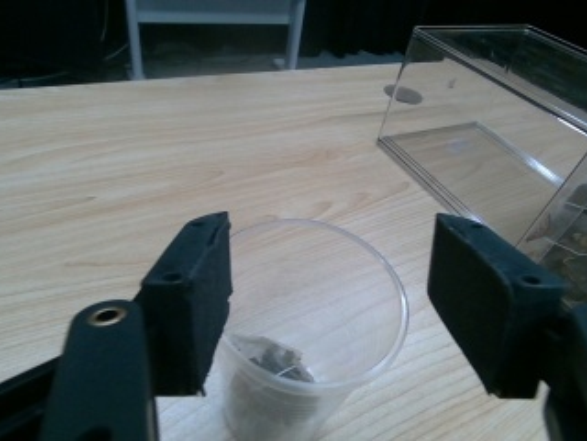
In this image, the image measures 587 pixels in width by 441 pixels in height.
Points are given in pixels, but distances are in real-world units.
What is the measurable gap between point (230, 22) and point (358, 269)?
1.679 metres

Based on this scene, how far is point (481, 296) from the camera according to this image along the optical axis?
79mm

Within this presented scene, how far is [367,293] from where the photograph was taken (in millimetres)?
156

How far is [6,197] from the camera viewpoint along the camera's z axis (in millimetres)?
264

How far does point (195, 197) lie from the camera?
294 millimetres

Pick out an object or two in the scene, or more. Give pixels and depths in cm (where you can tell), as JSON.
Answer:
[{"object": "clear plastic cup", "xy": [320, 304]}, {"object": "box wall", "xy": [492, 155], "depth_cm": 28.7}]

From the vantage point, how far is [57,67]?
1361mm

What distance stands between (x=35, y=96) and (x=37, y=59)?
1.272 metres

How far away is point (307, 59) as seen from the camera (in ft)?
6.798

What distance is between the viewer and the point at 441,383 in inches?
8.71

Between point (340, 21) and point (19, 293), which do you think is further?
point (340, 21)

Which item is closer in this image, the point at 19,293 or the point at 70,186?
the point at 19,293

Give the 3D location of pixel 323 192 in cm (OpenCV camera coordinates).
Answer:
(2.5, -2.3, 32.5)

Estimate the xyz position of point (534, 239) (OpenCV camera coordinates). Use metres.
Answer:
(0.166, 0.013, 0.274)

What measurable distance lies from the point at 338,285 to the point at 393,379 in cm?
8.4

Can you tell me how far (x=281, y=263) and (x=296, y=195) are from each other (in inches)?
6.04

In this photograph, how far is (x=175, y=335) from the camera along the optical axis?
7.3 cm

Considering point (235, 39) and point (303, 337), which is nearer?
point (303, 337)
